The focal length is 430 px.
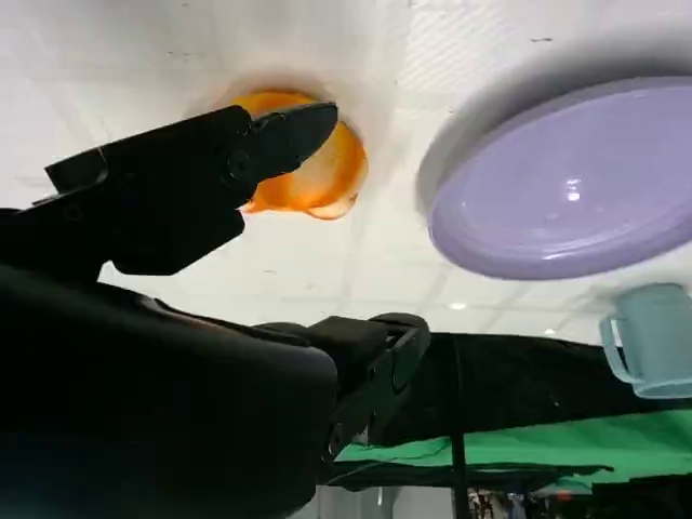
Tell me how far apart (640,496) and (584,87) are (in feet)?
7.837

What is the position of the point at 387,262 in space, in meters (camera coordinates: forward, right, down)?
(0.382, 0.037, -0.002)

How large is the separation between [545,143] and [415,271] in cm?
18.0

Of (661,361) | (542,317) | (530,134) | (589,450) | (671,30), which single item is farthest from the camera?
(589,450)

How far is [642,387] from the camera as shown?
1.285 feet

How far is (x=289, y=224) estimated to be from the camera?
332 millimetres

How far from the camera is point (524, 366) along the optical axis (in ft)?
2.890

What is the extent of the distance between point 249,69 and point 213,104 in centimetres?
3.3

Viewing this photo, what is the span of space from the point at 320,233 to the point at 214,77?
152 millimetres

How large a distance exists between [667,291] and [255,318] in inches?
16.92

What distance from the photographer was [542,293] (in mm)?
435

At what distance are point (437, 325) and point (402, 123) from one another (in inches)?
12.73

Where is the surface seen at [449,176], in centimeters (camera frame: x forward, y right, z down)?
(24.3, 5.9, -5.0)

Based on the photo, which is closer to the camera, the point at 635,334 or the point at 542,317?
the point at 635,334

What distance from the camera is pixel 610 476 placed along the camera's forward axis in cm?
111.3

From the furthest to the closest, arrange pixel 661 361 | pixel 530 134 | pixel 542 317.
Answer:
pixel 542 317 → pixel 661 361 → pixel 530 134

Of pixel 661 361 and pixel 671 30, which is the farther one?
pixel 661 361

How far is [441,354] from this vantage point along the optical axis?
862mm

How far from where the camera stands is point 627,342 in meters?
0.409

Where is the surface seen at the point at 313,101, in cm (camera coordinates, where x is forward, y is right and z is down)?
(22.8, -1.8, -8.8)

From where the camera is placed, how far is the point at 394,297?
448 mm

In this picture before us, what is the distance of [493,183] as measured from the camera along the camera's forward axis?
278 mm

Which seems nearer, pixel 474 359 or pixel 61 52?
pixel 61 52
